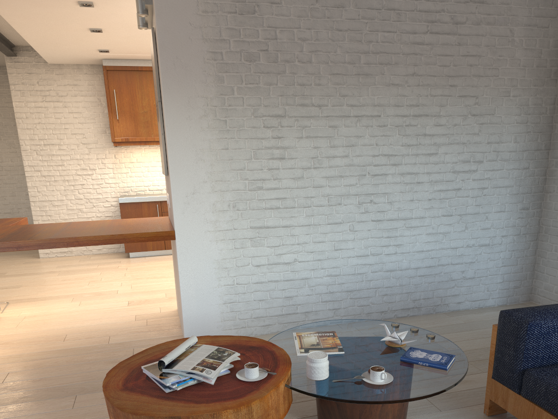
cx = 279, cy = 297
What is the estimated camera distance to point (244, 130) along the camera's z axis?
3504mm

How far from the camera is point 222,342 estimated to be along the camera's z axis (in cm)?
263

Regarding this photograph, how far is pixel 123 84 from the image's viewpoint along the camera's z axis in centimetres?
679

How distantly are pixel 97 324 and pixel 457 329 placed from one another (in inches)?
125

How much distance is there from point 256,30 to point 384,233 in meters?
1.83

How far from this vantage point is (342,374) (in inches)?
89.8

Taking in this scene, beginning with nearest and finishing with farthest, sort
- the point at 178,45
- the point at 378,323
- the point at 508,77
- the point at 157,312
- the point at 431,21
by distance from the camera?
the point at 378,323 → the point at 178,45 → the point at 431,21 → the point at 508,77 → the point at 157,312

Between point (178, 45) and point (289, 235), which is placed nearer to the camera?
point (178, 45)

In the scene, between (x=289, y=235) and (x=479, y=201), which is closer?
(x=289, y=235)

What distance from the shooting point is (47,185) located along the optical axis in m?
7.26

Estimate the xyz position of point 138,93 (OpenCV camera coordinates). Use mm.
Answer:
(-2030, -2957, 6874)

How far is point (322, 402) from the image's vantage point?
2.51m

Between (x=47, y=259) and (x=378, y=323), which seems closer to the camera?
(x=378, y=323)

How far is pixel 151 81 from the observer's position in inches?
271

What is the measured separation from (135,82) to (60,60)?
1037 mm

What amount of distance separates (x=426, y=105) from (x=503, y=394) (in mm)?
2442

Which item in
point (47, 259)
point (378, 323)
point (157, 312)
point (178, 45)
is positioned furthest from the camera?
point (47, 259)

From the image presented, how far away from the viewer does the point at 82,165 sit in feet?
24.0

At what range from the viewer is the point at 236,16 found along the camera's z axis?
3288 mm

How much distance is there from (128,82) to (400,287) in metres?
5.11

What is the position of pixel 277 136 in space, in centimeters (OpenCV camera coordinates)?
(-1, -122, 358)

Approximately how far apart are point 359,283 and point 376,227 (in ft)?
1.61

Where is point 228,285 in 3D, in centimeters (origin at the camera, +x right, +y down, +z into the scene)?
(-41, -10, 379)
